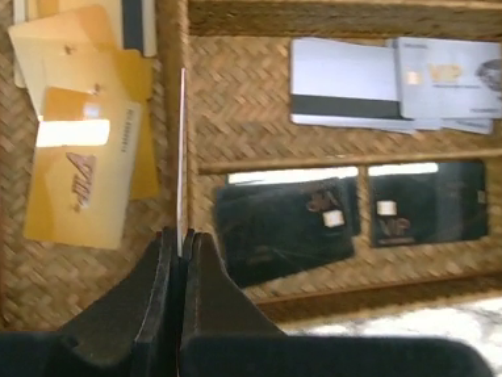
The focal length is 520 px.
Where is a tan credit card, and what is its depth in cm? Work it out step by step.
Pixel: (86, 153)
Edge pixels: (72, 245), (93, 95)
Size in the image = √((93 - 72)² + (245 - 95)²) = 151 px
True size ≈ 8.4 cm
Distance from the camera = focal length · true size / size in the image = 520 · 8.4 / 151 = 28.9 cm
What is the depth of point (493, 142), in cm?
35.7
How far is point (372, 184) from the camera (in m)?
0.33
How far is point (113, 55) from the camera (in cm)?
29.2
